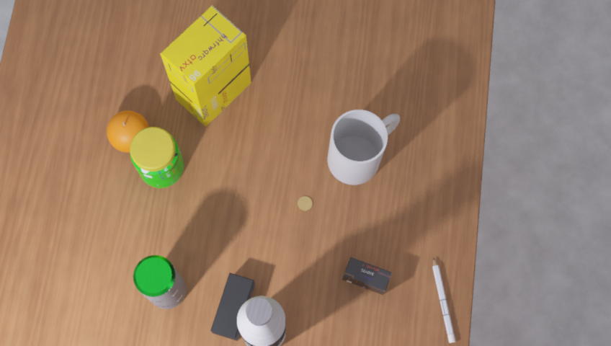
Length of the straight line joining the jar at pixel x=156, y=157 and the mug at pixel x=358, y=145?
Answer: 0.30 m
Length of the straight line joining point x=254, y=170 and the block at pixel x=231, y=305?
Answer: 0.21 m
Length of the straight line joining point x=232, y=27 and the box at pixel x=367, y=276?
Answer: 0.38 m
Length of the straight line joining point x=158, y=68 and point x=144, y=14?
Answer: 0.09 m
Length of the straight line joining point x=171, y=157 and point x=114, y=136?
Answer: 0.11 m
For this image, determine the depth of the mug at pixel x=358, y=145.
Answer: 1.31 m
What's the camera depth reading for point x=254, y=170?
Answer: 1.30 m
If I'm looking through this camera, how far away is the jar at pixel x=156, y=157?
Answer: 1.20 m
